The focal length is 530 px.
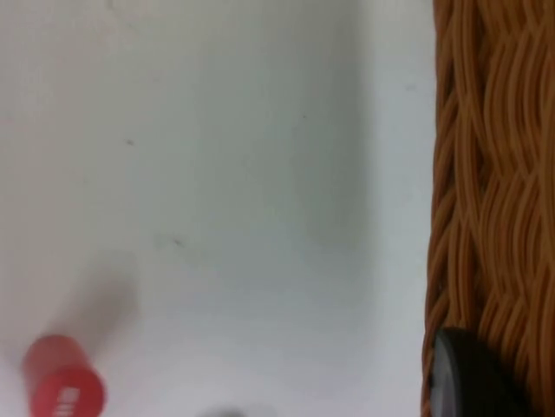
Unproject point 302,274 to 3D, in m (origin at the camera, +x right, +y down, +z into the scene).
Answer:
(0.014, 0.036, 0.339)

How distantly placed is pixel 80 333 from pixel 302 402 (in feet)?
0.469

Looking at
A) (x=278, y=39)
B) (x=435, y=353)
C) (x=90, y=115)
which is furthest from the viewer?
(x=278, y=39)

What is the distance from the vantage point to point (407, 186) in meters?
0.380

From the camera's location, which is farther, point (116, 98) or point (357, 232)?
point (357, 232)

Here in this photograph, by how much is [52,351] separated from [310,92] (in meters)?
0.214

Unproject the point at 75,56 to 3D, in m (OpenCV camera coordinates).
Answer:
(-0.108, -0.085, 0.282)

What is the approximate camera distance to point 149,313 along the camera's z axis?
0.294m

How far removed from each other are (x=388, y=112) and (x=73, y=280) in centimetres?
23.3

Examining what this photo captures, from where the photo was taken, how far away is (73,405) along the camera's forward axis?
0.220m

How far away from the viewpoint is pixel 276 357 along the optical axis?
1.079ft

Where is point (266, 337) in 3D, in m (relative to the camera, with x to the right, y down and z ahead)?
(-0.009, 0.073, 0.326)

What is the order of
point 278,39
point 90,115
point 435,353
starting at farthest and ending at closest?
point 278,39 → point 90,115 → point 435,353

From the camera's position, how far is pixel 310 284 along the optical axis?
34.2 centimetres

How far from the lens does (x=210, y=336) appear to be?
0.310 metres

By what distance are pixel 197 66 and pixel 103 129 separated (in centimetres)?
6.7

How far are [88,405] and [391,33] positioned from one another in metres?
0.304

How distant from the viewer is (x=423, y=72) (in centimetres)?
39.0

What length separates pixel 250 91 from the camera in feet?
1.072

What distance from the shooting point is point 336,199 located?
0.353 metres

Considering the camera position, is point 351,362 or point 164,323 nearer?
point 164,323
